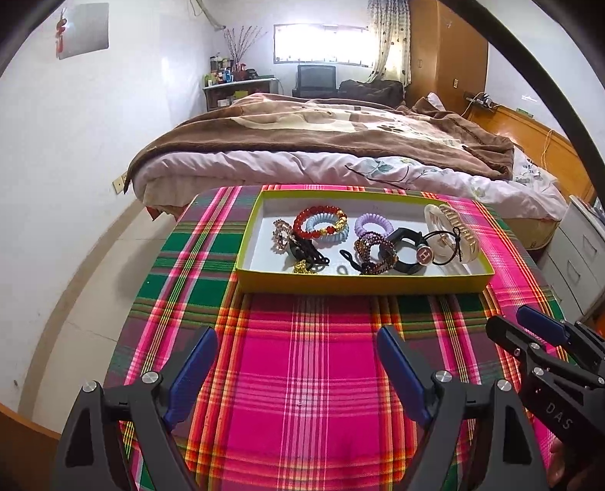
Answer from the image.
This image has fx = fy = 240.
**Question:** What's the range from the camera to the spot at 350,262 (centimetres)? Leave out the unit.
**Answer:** 23.4

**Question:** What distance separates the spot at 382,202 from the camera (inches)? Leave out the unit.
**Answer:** 12.6

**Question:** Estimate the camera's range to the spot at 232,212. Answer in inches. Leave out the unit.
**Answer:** 13.2

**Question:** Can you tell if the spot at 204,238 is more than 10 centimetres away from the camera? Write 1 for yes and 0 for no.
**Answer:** 1

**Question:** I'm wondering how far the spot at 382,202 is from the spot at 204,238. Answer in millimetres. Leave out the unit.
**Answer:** 247

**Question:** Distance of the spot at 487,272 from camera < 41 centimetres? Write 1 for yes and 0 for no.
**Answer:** 1

